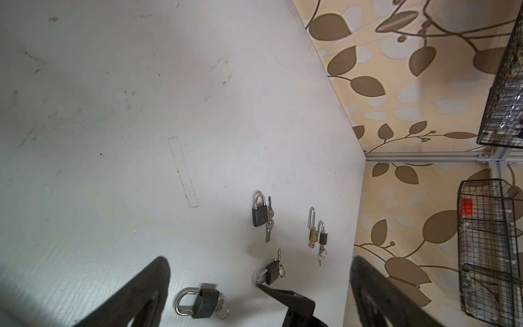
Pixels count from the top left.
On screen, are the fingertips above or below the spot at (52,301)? above
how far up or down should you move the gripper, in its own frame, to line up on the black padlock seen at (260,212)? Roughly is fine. 13 cm down
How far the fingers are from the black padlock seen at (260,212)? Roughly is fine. 23 cm
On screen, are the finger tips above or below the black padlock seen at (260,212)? below
